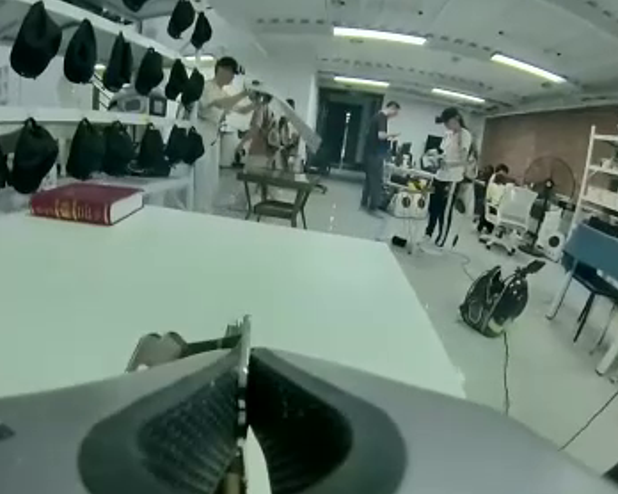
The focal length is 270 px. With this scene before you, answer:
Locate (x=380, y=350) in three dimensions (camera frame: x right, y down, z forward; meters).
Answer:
(0.082, 0.115, 0.298)

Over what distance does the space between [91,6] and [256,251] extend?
1555 mm

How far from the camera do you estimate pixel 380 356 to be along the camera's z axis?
0.953 ft

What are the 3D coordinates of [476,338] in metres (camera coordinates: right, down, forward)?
(1.141, 0.622, 1.722)

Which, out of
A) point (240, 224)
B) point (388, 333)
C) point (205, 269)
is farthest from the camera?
point (240, 224)

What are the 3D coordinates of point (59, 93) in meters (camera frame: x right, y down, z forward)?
(-3.503, -2.181, 2.424)

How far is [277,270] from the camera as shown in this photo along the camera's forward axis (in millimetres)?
417

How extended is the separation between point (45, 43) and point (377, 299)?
1.149 m

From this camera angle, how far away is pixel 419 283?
2.343 metres

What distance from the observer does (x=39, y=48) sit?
0.437 metres

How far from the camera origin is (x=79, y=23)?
626mm

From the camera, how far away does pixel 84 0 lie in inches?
26.72

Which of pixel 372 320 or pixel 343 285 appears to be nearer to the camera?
pixel 372 320

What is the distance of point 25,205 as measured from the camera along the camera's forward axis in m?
0.677

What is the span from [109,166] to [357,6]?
376.1 cm

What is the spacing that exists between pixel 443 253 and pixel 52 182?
3525 millimetres

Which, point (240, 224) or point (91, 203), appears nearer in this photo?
point (91, 203)

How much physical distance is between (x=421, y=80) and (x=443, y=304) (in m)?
4.414

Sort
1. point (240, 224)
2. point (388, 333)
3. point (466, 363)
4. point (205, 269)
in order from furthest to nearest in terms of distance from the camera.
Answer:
point (466, 363)
point (240, 224)
point (205, 269)
point (388, 333)

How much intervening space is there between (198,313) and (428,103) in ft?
18.882

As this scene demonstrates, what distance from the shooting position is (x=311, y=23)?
346.0 centimetres

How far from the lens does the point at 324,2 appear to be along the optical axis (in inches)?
110.75

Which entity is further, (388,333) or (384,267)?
(384,267)
